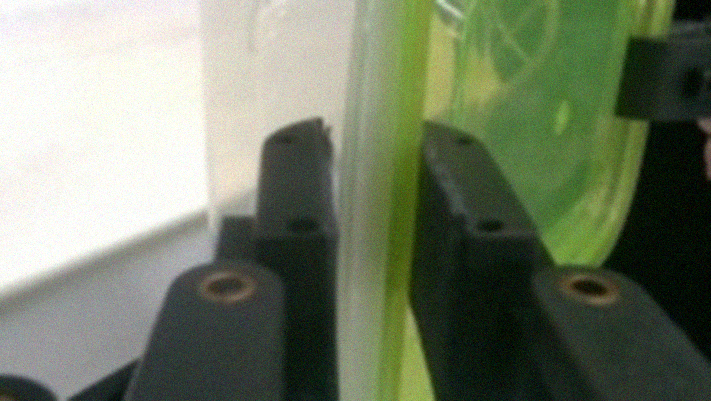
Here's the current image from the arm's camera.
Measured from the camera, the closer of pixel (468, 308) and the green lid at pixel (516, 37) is pixel (468, 308).
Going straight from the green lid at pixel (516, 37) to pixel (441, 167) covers 98mm.
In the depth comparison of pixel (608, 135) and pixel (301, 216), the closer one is pixel (301, 216).
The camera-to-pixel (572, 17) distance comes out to 191mm.
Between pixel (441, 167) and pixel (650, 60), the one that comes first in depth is pixel (441, 167).
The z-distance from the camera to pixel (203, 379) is 61mm.
